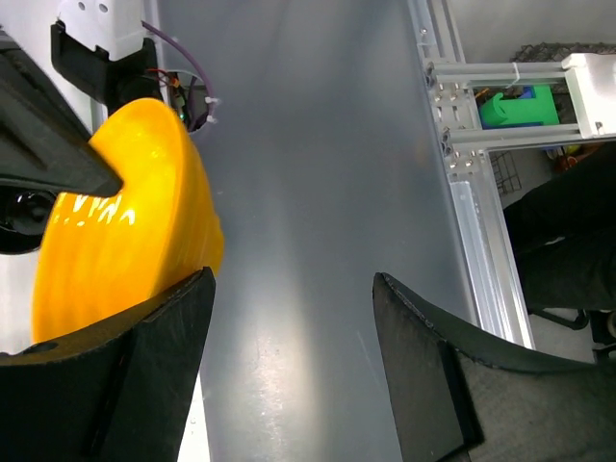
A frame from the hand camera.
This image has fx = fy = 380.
**Question:** From the camera, how far is the spot at x=298, y=55?
[1] 590 mm
[2] 329 mm
**Answer:** [1]

**Question:** Find the distance between the spot at x=298, y=55 and the spot at x=79, y=122.
[1] 462 mm
[2] 225 mm
**Answer:** [1]

**Question:** Which is farther away in this picture, the spot at x=254, y=36 or the spot at x=79, y=122?
[1] the spot at x=79, y=122
[2] the spot at x=254, y=36
**Answer:** [2]

**Question:** What is the distance between the camera and the spot at x=409, y=152?
[1] 599 mm
[2] 285 mm
[3] 136 mm
[4] 1259 mm
**Answer:** [1]

**Question:** How far does the camera sit from the spot at x=565, y=239?
[1] 884 mm
[2] 516 mm
[3] 301 mm
[4] 176 mm
**Answer:** [1]

**Question:** Is the camera more than 300 mm away from the spot at x=242, y=381?
[1] Yes
[2] No
**Answer:** [1]

